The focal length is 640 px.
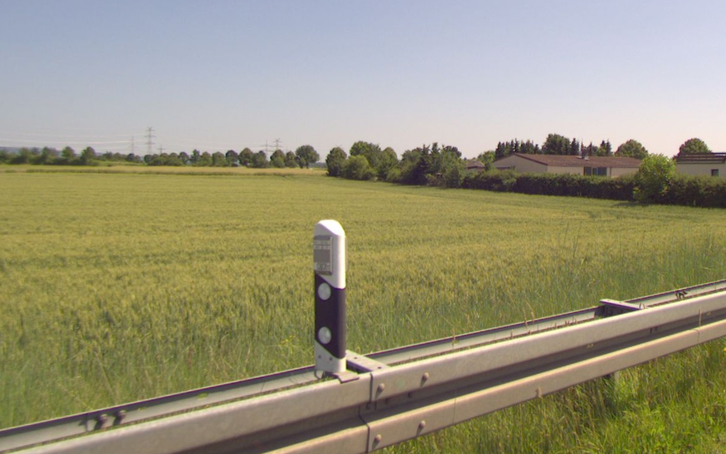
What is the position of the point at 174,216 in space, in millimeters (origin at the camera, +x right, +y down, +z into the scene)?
(-8169, -498, 29490)

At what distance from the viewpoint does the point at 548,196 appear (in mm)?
56847

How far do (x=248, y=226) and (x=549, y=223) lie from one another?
506 inches

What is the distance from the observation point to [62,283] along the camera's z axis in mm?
11820

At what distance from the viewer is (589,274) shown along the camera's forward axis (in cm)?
1300

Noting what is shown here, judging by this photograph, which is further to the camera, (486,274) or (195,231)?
(195,231)

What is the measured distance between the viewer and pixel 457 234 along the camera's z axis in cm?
2311

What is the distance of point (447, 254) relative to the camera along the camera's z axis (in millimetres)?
15238

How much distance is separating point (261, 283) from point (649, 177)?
44.9 m

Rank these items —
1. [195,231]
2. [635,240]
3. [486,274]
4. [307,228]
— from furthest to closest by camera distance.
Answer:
[307,228] → [195,231] → [635,240] → [486,274]

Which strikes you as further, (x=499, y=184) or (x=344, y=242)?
(x=499, y=184)

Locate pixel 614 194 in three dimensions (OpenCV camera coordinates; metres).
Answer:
(21.84, -2.69, 53.75)

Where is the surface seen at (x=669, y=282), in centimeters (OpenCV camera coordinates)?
(356, 63, 721)

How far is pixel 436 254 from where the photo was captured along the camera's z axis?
1512cm

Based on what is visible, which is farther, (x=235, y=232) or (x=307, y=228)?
(x=307, y=228)

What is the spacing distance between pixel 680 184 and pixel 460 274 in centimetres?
4048

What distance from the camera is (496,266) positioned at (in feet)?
42.4

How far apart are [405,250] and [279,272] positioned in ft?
19.6

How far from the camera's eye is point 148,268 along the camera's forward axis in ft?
44.5

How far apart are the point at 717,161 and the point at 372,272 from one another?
61257 mm

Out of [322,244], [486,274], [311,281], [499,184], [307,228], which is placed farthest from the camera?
[499,184]

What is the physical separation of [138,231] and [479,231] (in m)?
12.4

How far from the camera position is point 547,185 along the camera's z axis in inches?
2484
